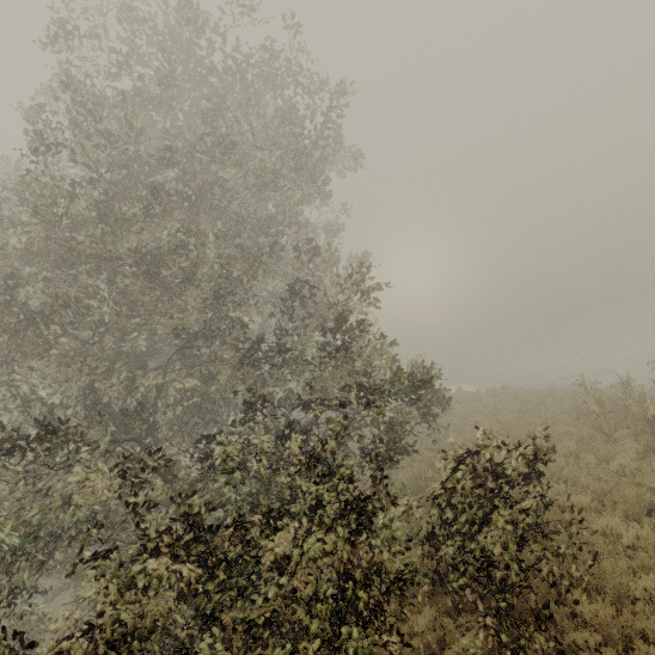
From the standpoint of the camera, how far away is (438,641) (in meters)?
7.42

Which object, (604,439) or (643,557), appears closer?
(643,557)

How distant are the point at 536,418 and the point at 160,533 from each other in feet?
51.3

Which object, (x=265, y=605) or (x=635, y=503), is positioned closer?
(x=265, y=605)

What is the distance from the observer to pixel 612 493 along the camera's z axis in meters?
9.47

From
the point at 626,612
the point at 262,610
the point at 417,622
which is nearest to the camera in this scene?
the point at 262,610

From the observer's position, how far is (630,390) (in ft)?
45.3

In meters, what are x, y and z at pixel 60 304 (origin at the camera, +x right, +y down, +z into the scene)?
(-4.94, -0.45, 7.20)

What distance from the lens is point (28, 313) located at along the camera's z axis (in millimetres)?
7117

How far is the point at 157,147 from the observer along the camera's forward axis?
10.2 meters

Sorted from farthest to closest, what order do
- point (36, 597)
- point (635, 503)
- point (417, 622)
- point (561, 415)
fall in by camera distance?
point (36, 597) > point (561, 415) > point (635, 503) > point (417, 622)

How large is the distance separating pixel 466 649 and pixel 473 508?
2.29m

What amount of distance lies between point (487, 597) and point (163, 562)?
22.7 feet

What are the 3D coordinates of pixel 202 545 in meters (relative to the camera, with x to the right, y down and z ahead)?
(-1.38, 2.41, 4.38)

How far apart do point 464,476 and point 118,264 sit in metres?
8.07

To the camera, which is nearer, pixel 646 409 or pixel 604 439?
pixel 646 409

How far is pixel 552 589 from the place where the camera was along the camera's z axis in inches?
282

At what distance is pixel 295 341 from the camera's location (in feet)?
32.9

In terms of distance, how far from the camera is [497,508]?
669cm

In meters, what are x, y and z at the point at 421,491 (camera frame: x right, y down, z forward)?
(3.48, 6.03, 14.28)
